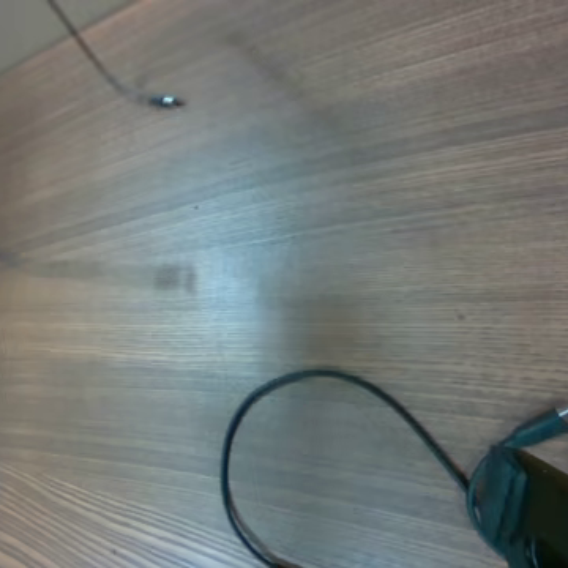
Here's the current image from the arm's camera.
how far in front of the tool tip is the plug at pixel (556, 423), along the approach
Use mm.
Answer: 145 mm.
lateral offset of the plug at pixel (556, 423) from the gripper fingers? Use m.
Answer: 0.164 m to the right.
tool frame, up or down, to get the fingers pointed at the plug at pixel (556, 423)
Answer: Down.
